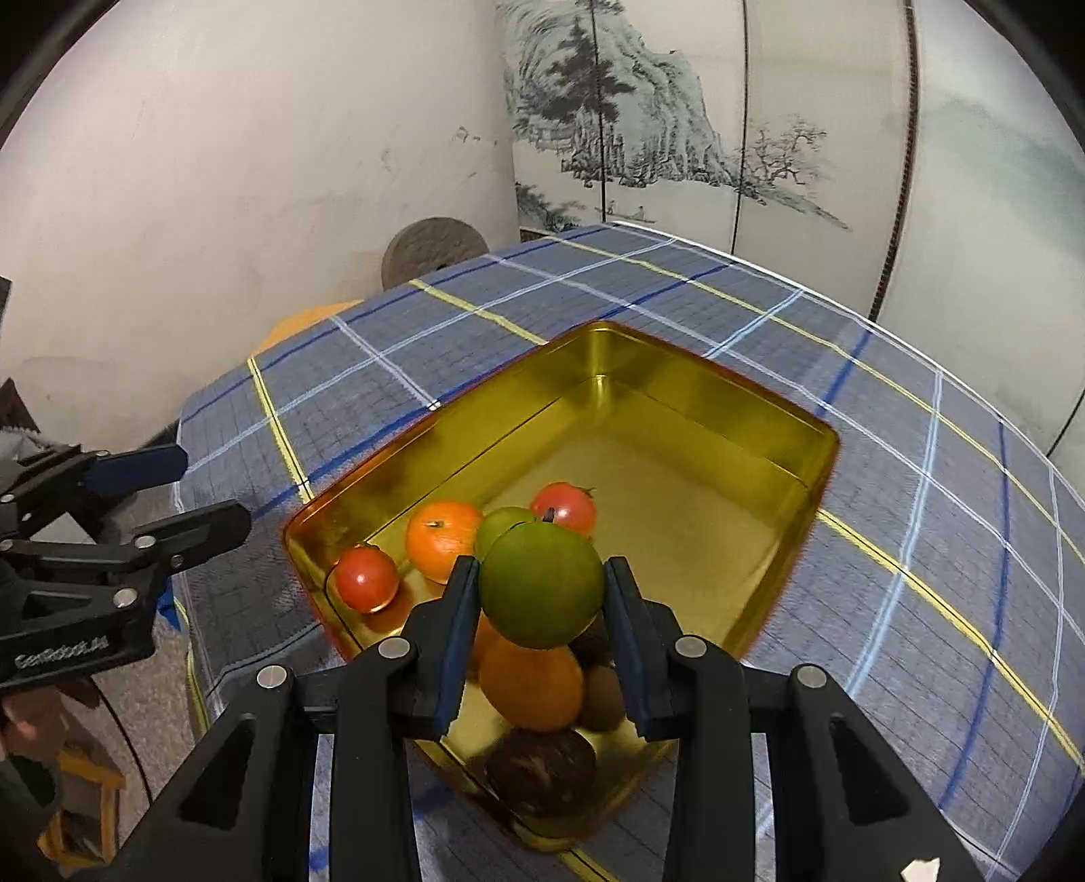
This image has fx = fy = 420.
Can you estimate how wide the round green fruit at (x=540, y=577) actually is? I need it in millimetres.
Approximately 33 millimeters

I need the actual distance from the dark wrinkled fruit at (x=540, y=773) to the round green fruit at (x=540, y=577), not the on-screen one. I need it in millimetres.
Approximately 76 millimeters

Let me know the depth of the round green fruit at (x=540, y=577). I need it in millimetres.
Approximately 100 millimeters

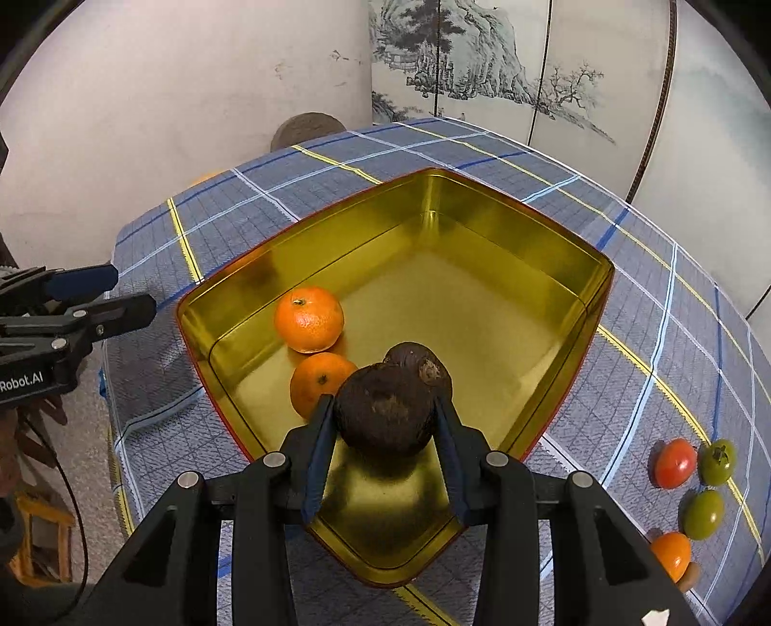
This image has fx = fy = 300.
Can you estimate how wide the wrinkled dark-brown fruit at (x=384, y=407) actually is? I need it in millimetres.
Approximately 37 millimeters

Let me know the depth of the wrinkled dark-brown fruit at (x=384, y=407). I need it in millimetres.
Approximately 103 millimeters

